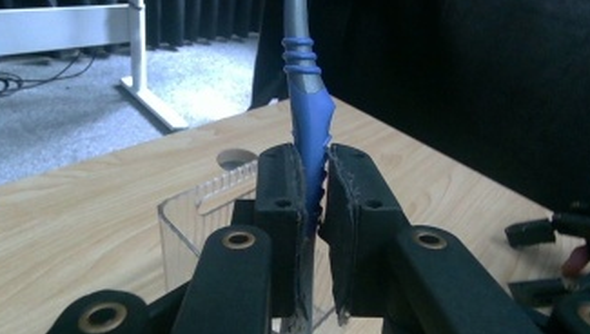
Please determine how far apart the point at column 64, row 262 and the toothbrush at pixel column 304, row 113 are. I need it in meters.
0.274 meters

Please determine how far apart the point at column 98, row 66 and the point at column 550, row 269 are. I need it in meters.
2.086 meters

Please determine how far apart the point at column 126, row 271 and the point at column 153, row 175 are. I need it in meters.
0.125 meters

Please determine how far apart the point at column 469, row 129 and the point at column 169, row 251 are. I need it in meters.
1.270 meters

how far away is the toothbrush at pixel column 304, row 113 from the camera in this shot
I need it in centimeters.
10.0 centimeters

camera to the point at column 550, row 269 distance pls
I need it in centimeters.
39.9 centimeters

